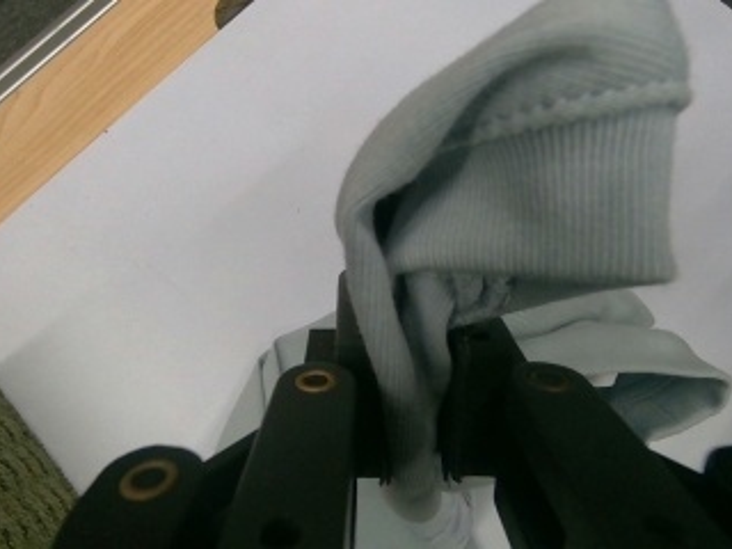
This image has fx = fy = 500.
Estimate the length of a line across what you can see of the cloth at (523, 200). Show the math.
Actual size ≈ 6.1 cm
Edge pixels: (371, 353), (680, 44)
Size in the image = √((680 − 371)² + (353 − 44)²) = 437 px
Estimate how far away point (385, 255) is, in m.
0.087
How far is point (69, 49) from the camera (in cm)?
40.1
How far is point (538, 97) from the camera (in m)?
0.070
